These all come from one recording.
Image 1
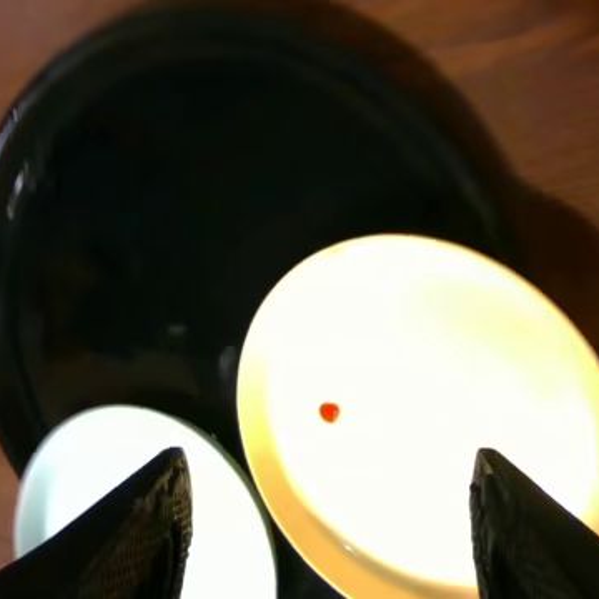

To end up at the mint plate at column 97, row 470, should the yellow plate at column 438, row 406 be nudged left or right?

left

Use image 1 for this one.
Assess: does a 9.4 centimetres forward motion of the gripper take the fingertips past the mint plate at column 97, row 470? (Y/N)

N

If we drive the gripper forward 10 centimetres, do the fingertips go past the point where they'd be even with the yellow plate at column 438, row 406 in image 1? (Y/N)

N

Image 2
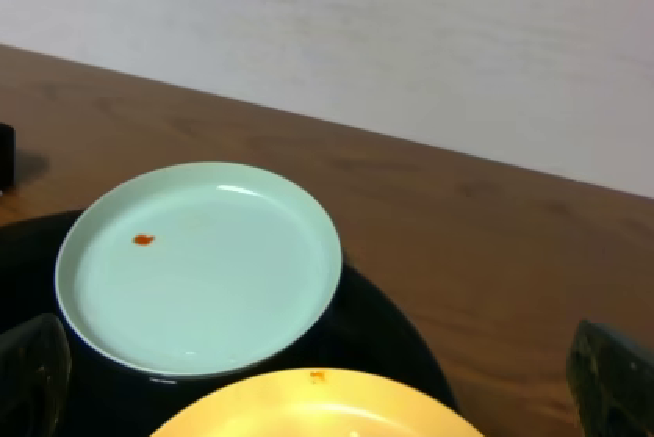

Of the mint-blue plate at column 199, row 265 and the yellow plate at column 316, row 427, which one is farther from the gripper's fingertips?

mint-blue plate

